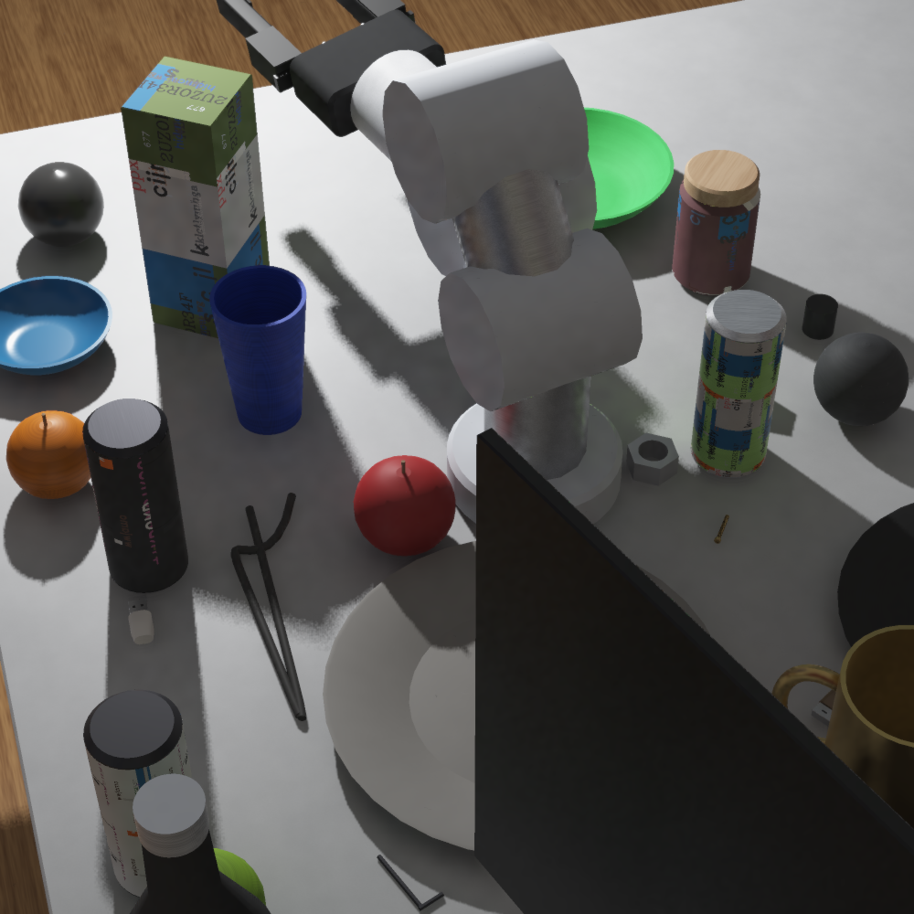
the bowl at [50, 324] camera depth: 1466 millimetres
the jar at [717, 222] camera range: 1435 millimetres
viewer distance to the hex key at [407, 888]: 1113 millimetres
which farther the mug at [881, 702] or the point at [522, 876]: the mug at [881, 702]
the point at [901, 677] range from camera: 1146 millimetres
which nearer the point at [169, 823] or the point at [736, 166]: the point at [169, 823]
